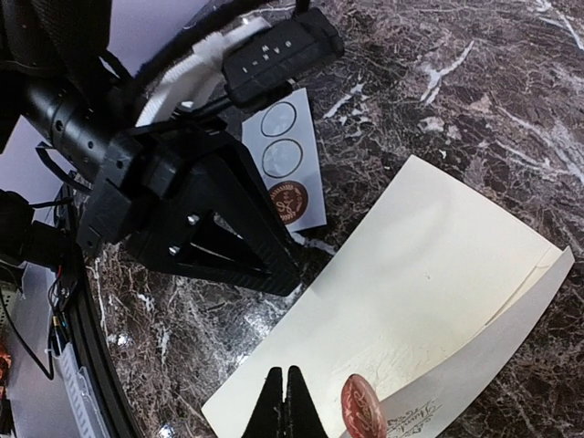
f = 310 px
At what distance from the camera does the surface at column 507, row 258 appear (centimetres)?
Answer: 12.6cm
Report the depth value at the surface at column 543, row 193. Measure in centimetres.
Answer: 12.5cm
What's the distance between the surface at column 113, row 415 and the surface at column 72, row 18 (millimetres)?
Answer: 324mm
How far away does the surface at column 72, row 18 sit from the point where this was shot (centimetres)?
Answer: 9.2cm
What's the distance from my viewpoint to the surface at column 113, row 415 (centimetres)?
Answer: 23.6cm
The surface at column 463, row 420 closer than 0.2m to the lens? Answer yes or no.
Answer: Yes
